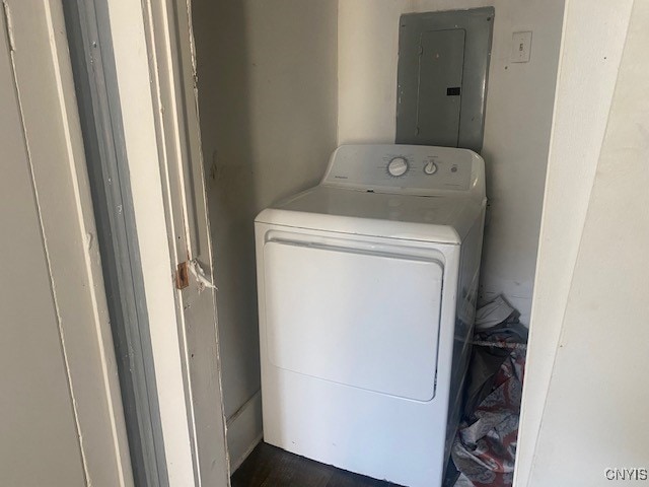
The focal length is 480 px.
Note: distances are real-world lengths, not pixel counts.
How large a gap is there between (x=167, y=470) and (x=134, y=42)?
2.89ft

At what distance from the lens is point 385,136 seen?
2.12m

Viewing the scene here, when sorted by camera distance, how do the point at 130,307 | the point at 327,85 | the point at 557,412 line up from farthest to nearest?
the point at 327,85, the point at 130,307, the point at 557,412

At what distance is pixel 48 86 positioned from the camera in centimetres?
74

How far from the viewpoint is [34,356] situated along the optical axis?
787 millimetres

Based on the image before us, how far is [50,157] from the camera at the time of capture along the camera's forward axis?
29.9 inches

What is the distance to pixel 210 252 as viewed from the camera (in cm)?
98

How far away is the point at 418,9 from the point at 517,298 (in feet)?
4.21

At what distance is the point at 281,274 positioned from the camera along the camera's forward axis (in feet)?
4.93

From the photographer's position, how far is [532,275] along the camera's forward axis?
2.04 meters

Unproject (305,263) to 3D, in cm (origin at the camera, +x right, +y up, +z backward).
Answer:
(-6, -6, -146)

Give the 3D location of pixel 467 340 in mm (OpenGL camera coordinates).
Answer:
(524, -354, -1748)

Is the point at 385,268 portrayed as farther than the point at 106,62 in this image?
Yes

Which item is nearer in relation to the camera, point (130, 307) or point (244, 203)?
point (130, 307)

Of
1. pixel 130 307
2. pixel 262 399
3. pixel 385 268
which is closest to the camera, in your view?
pixel 130 307

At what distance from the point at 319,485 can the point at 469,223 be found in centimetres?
99

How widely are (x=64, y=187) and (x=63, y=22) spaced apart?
0.26m

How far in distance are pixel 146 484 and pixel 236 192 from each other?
2.72ft

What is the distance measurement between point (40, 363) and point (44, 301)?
105 mm

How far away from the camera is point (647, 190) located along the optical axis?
0.60 metres

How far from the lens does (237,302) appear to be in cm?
158

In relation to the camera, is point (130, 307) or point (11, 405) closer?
point (11, 405)

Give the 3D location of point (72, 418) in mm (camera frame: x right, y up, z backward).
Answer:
(-456, -317, -867)
